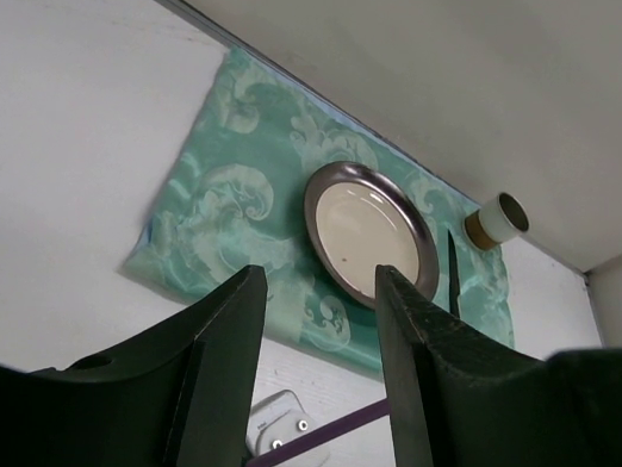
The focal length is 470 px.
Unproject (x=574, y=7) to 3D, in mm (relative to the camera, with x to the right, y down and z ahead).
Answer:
(346, -296, 580)

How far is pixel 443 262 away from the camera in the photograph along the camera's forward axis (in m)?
0.689

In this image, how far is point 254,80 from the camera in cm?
64.0

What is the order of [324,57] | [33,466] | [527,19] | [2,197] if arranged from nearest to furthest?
1. [33,466]
2. [2,197]
3. [527,19]
4. [324,57]

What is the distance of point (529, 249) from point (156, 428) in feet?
3.052

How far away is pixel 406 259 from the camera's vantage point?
63.0 cm

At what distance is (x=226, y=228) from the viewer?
496 millimetres

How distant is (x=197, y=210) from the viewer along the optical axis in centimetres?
48.5

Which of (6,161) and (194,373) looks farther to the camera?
(6,161)

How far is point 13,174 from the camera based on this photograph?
0.406 m

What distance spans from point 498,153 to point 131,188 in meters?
0.601

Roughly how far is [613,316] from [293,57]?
82.4 centimetres

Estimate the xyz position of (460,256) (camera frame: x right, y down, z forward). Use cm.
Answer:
(23.4, 3.6, 71.9)

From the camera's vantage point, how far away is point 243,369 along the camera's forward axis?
0.117m

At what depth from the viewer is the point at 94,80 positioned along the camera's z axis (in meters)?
0.497

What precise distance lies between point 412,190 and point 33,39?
52.5 cm

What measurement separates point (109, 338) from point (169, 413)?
35.5 centimetres

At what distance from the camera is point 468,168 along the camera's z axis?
82.1 cm

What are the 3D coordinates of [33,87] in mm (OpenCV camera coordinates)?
(-266, -140, 454)

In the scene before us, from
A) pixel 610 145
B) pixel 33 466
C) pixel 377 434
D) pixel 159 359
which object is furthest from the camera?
pixel 610 145

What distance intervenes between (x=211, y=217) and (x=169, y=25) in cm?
28.7

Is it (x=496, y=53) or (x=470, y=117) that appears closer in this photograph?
(x=496, y=53)
